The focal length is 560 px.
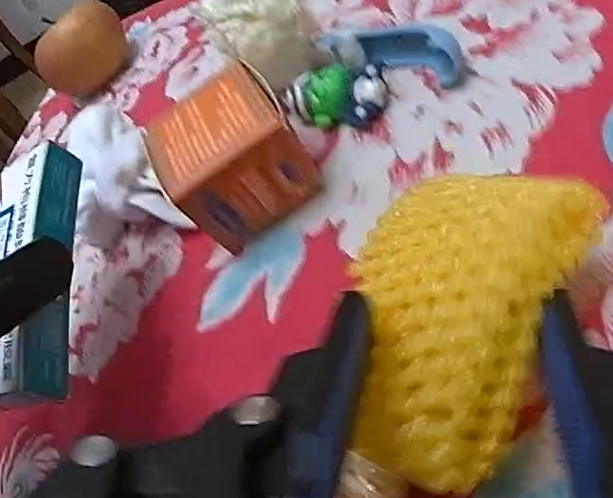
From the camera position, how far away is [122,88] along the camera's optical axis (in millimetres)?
368

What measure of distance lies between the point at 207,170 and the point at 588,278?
4.99 inches

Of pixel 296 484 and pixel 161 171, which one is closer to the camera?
pixel 296 484

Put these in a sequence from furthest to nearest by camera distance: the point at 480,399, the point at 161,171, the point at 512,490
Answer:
the point at 161,171, the point at 512,490, the point at 480,399

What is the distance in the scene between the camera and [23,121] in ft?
5.51

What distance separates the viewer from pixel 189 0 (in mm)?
404

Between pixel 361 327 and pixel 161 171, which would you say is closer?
pixel 361 327

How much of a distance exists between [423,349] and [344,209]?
0.333 feet

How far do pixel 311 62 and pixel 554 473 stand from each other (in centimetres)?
19.2

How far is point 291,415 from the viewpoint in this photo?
8.7cm

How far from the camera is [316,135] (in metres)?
0.24

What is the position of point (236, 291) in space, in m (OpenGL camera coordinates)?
(-0.027, -0.017, -0.213)

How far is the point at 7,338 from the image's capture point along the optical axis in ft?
0.52

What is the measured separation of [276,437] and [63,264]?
11.4cm

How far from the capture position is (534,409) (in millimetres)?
137

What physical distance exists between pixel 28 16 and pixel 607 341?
2.60 m

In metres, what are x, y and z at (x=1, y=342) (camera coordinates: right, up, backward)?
(-0.101, -0.033, -0.160)

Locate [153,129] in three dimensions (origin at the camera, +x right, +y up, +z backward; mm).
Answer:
(-61, 44, -208)

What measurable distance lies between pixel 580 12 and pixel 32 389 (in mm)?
253

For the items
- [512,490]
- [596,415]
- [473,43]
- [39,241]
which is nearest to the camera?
[596,415]

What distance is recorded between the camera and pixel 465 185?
14.0 cm

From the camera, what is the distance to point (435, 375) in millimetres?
109

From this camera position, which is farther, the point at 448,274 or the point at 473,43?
the point at 473,43
